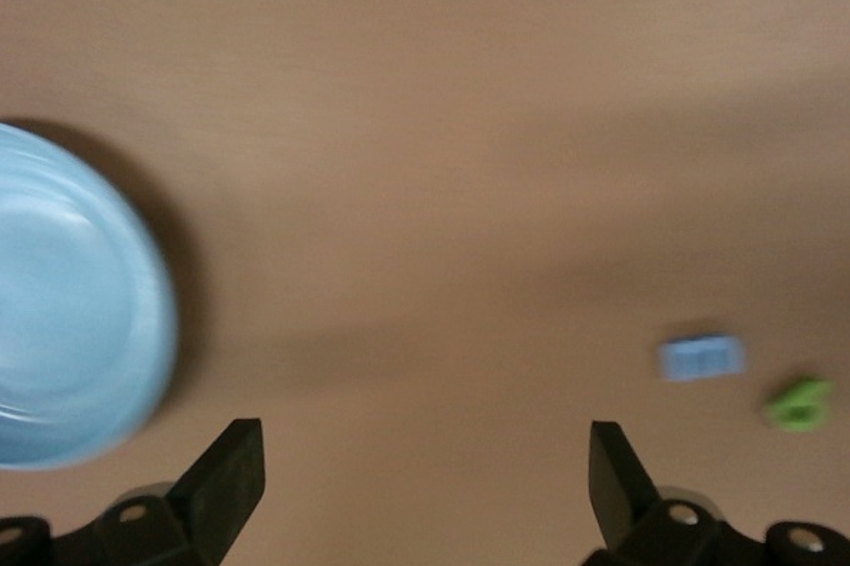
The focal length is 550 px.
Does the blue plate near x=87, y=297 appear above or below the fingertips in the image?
above
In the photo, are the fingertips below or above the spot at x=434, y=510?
above
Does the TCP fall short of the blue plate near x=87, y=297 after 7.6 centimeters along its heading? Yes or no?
yes
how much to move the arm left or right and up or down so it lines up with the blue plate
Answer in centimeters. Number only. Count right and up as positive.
[-20.5, 1.8]
